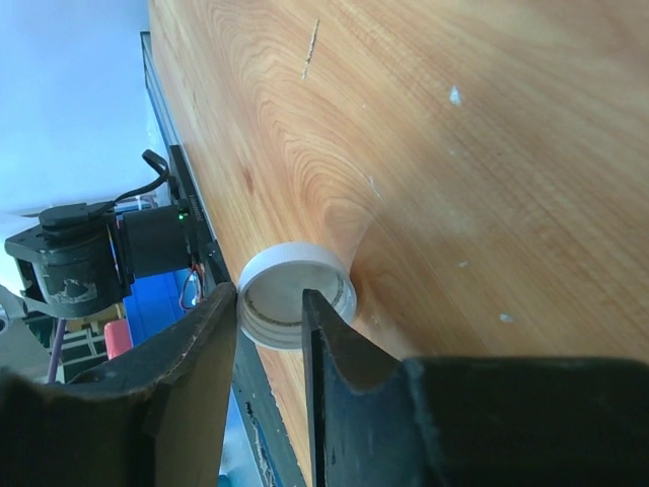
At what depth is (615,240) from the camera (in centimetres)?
7.1

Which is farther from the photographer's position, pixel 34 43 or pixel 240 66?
pixel 34 43

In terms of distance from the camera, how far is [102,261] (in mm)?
341

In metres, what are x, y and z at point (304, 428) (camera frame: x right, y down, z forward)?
(-0.011, 0.099, 0.234)

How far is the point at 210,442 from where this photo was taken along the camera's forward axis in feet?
0.321

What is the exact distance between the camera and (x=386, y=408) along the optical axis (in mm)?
37

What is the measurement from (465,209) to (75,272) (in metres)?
0.327

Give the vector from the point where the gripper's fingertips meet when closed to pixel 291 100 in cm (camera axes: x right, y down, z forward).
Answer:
(0.6, -7.3, 2.1)

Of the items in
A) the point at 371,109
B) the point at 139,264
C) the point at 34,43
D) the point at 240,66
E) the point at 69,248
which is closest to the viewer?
the point at 371,109

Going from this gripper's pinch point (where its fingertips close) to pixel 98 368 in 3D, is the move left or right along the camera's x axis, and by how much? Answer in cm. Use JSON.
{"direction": "left", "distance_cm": 2.1}

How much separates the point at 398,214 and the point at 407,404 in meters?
0.090

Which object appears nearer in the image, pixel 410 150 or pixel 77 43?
pixel 410 150

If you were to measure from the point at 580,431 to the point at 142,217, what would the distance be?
38.7cm

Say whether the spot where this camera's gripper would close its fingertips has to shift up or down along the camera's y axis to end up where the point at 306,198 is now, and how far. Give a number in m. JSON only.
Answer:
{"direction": "up", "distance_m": 0.035}

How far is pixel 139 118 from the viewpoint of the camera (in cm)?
62.5

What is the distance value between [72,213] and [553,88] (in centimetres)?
35.6

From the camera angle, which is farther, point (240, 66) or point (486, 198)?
point (240, 66)

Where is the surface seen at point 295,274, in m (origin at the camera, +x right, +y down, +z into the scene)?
(-0.010, 0.011, 0.149)

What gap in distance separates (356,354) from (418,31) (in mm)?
72

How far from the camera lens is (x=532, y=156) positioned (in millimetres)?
80

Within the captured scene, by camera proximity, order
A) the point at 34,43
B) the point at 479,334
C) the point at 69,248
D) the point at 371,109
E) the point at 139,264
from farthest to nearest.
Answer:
the point at 34,43 > the point at 139,264 > the point at 69,248 > the point at 371,109 > the point at 479,334

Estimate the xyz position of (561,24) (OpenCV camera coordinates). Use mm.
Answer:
(37, -34, 71)

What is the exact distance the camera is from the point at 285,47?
0.539 feet

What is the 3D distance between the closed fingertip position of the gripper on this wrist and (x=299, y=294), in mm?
11

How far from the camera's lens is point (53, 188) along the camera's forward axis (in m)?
0.651

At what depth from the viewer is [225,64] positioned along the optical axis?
0.782ft

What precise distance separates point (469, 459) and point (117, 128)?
0.695m
